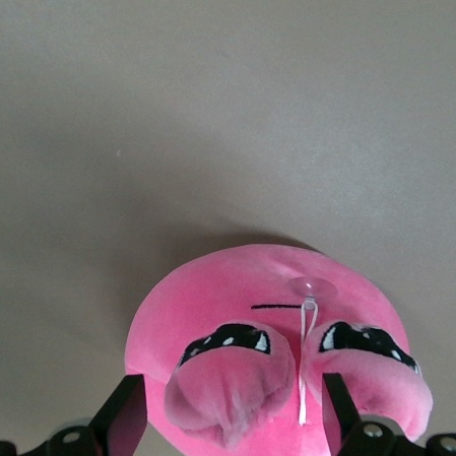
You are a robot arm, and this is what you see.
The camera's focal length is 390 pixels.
What's the grasp width for the soft pink nub seen at (229, 391)? Answer: 4.6 centimetres
